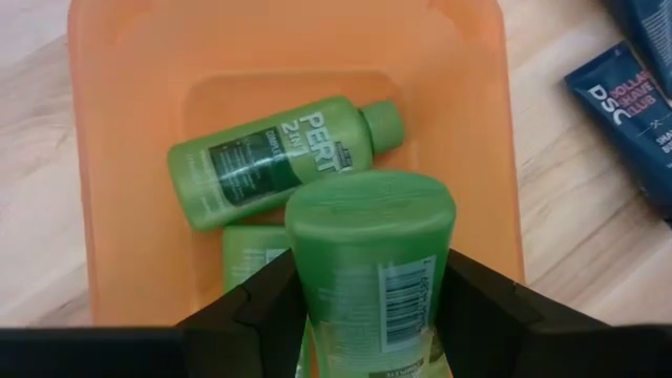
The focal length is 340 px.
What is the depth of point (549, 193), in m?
0.183
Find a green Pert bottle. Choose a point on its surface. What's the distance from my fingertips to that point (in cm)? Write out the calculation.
Where the fingertips would meet: at (369, 251), depth ~ 11.0 cm
Green Pert bottle: at (370, 275), depth ~ 7.2 cm
Forward = object depth - fingertip depth = 7.2 - 11.0 = -3.8 cm
Right of the fingertips ~ -0.3 cm
Down from the fingertips ~ -0.1 cm
Total distance = sqrt(forward**2 + right**2 + down**2) = sqrt((-3.8)**2 + (-0.3)**2 + (-0.1)**2) = 3.8 cm
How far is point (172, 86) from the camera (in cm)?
15.9
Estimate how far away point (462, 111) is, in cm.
17.8
